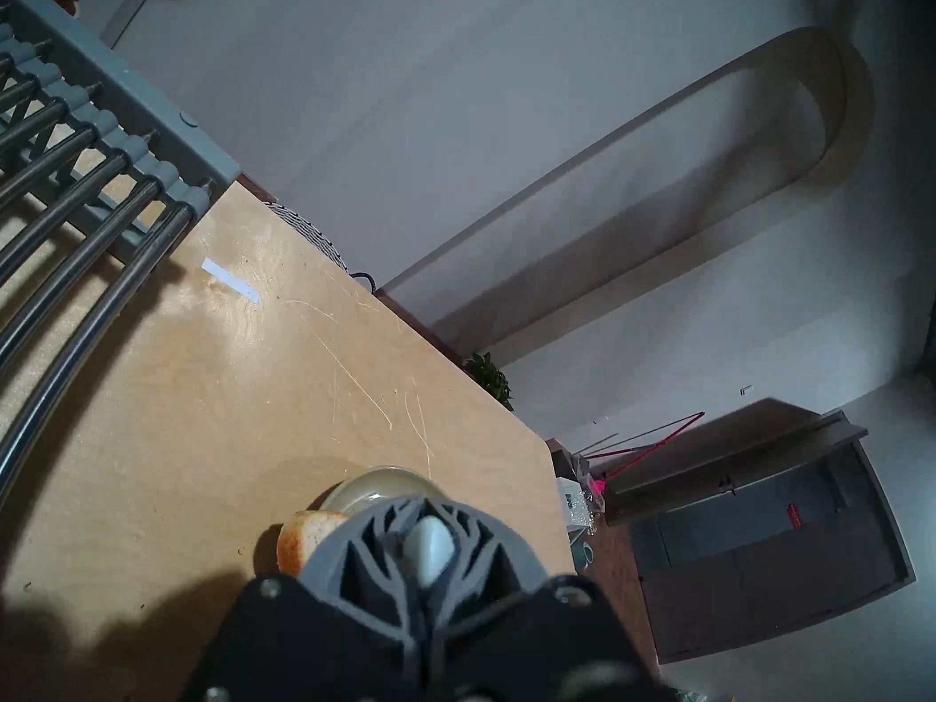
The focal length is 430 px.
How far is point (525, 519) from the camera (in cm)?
50.7
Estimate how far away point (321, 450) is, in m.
0.295
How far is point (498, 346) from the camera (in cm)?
233.8
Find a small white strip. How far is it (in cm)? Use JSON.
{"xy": [209, 264], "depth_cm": 28.0}
